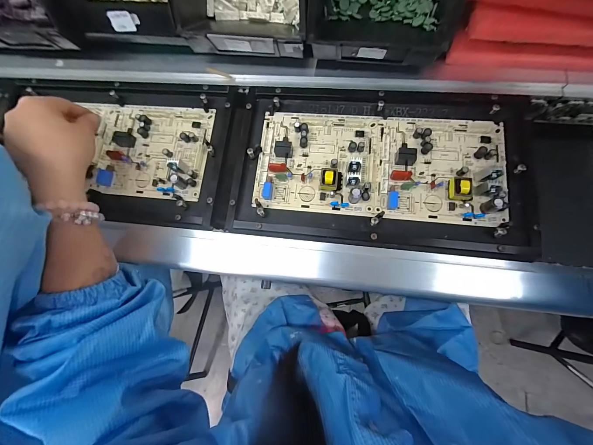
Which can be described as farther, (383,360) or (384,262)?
(384,262)

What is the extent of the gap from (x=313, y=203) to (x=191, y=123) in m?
0.198

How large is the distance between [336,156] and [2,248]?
0.307 metres

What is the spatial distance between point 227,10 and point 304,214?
300 millimetres

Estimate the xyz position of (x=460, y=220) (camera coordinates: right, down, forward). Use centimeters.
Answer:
(18.4, -0.2, 29.5)

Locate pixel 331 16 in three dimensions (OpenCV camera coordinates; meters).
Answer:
(0.044, -0.262, 0.335)

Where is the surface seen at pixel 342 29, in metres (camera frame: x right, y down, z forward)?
(0.058, -0.245, 0.334)

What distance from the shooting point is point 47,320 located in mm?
224

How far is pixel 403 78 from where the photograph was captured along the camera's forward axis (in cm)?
33.2

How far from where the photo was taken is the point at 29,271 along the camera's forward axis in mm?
217

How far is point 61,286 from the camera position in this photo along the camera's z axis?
0.824 feet

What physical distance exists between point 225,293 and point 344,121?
0.409m

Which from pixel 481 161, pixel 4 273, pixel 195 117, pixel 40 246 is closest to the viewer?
pixel 4 273

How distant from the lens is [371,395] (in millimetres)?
245

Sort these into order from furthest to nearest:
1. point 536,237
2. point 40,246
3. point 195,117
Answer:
1. point 195,117
2. point 536,237
3. point 40,246

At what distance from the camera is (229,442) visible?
0.203 metres

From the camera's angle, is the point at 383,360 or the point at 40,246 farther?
the point at 383,360

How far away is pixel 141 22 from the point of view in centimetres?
33.4

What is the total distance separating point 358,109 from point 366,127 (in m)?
0.029

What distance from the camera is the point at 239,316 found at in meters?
0.497

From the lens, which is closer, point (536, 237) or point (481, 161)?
point (536, 237)

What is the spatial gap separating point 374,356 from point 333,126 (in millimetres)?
285

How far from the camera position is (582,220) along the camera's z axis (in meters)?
0.409
